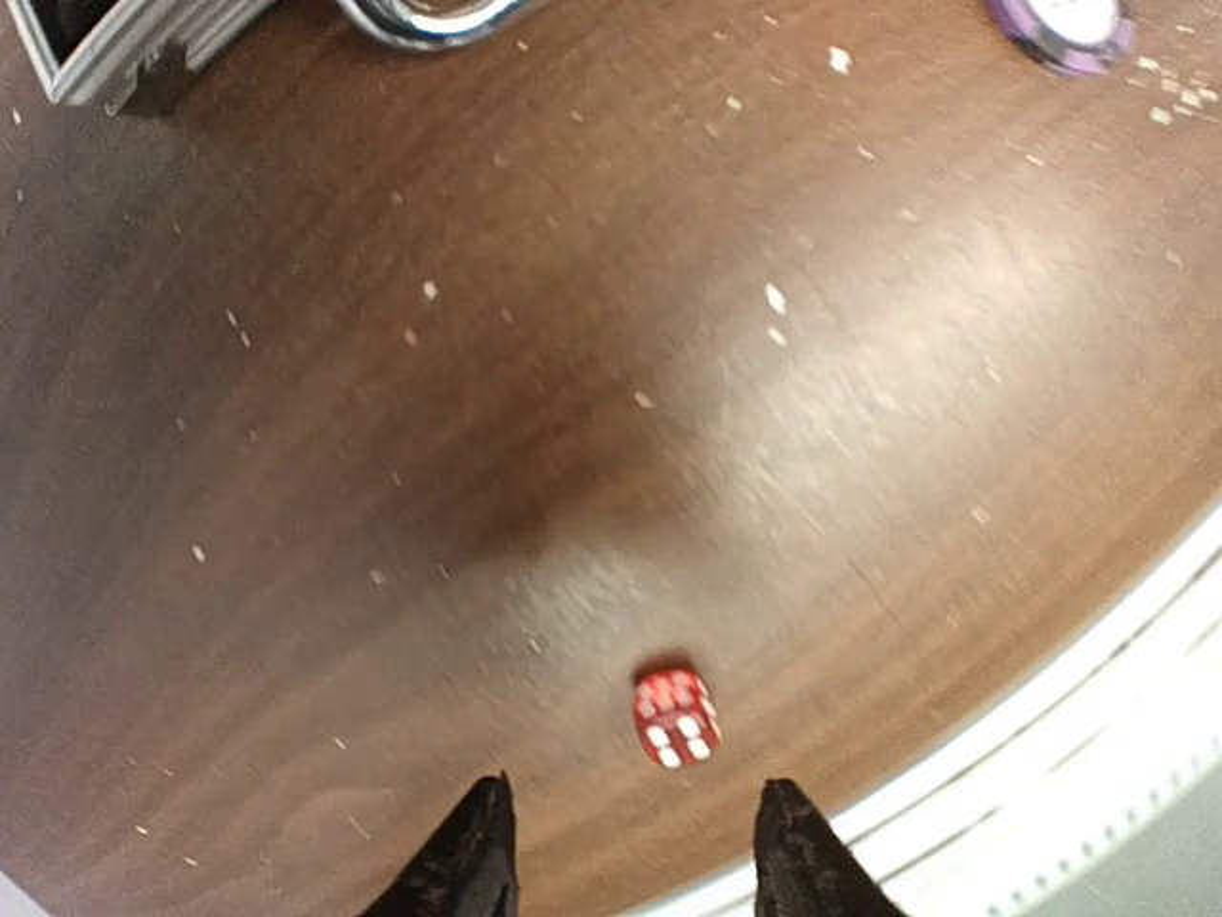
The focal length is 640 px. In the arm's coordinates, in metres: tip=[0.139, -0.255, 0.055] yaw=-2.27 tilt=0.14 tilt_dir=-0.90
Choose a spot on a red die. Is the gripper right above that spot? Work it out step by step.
Red die: at (673, 707)
Where the gripper would land: (627, 649)
Offset right in the picture ≈ 0.010 m
Offset up in the picture ≈ -0.010 m
Picture right, in the arm's axes = (cos(yaw), sin(yaw)) = (cos(-2.27), sin(-2.27)) = (-0.644, -0.765)
Picture up, in the arm's axes = (-sin(yaw), cos(yaw)) = (0.765, -0.644)
Move = offset right * picture right + offset up * picture up = 0.010 * (-0.644, -0.765) + (-0.010) * (0.765, -0.644) = (-0.014, -0.001) m
New position = tip + move = (0.139, -0.255) + (-0.014, -0.001) = (0.125, -0.256) m
Distance to move = sqrt((-0.014)^2 + (-0.001)^2) = 0.014 m
Lined up (within 0.02 m)? 0.014 < 0.02, so yes
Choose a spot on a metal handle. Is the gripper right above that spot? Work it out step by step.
Metal handle: at (396, 23)
Where the gripper would land: (627, 649)
Offset right in the picture ≈ -0.041 m
Offset up in the picture ≈ 0.128 m
Picture right, in the arm's axes = (cos(yaw), sin(yaw)) = (cos(-2.27), sin(-2.27)) = (-0.644, -0.765)
Picture up, in the arm's axes = (-sin(yaw), cos(yaw)) = (0.765, -0.644)
Move = offset right * picture right + offset up * picture up = -0.041 * (-0.644, -0.765) + 0.128 * (0.765, -0.644) = (0.124, -0.051) m
New position = tip + move = (0.139, -0.255) + (0.124, -0.051) = (0.263, -0.306) m
Distance to move = sqrt(0.124^2 + (-0.051)^2) = 0.134 m
Lined up (within 0.02 m)? 0.134 >= 0.02, so no
